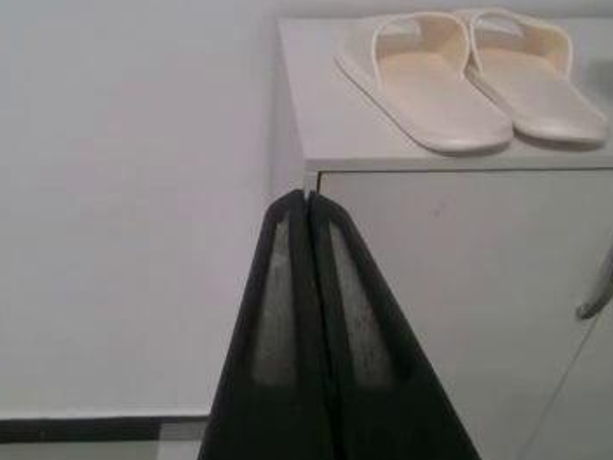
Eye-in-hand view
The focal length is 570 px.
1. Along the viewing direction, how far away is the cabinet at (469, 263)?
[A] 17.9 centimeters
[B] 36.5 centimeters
B
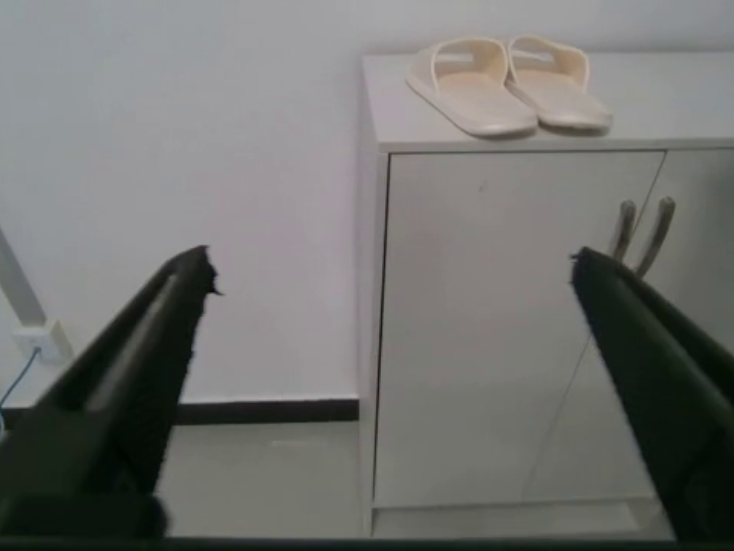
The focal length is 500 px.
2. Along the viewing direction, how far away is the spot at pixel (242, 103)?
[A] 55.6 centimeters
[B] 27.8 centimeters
A
